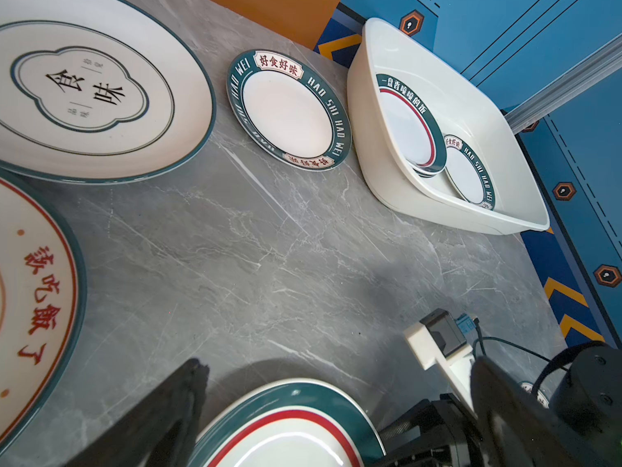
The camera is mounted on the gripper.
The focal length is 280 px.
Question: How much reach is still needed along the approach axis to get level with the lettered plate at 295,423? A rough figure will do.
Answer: Approximately 8 cm

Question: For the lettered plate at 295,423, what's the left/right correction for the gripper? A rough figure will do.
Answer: Left 4 cm

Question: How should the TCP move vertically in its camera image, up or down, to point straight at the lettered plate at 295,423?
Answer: Down

